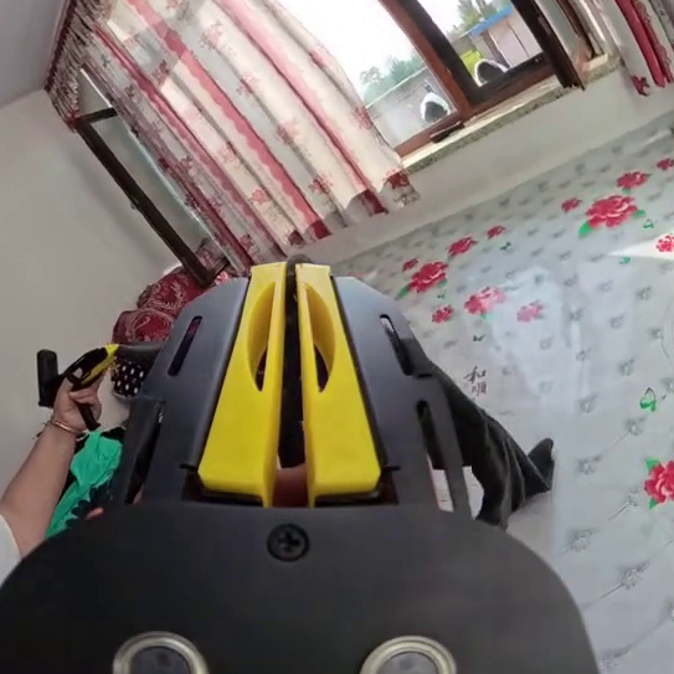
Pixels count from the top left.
- camera-to-spot at x=263, y=206 minus camera-to-spot at x=406, y=268? Roughly is fine. Answer in a sentence.
- Depth-wise, the spot at x=263, y=206 exceeds the spot at x=406, y=268 by 30 centimetres.
- camera-to-spot at x=333, y=24 minus camera-to-spot at x=227, y=417? Roughly is fine. Answer in a sentence.
- Depth-wise, the spot at x=333, y=24 exceeds the spot at x=227, y=417 by 125 centimetres.
- Report the depth value at the spot at x=143, y=418. Roughly is fine. Answer in a sentence.
- Looking through the camera, the spot at x=143, y=418 is about 7 centimetres away.
- For this image, determine the depth of the spot at x=412, y=448. Roughly is fine. Answer in a sentence.
- The camera depth at the spot at x=412, y=448 is 7 centimetres.
- Work out how far the spot at x=561, y=297 is from the camera's viewpoint. Roughly is fine. Answer in a sentence.
- The estimated depth of the spot at x=561, y=297 from the camera is 98 centimetres.
- Measure the spot at x=561, y=297 to the spot at x=263, y=206, straight line. Roughly is fine. Answer in a sentence.
- Between the spot at x=561, y=297 and the spot at x=263, y=206, the distance is 172 centimetres.
- Work out how far the spot at x=333, y=24 is from the spot at x=143, y=418. Roughly is fine. Answer in a sentence.
- Measured in 3D, the distance from the spot at x=333, y=24 to the spot at x=143, y=418 is 204 centimetres.
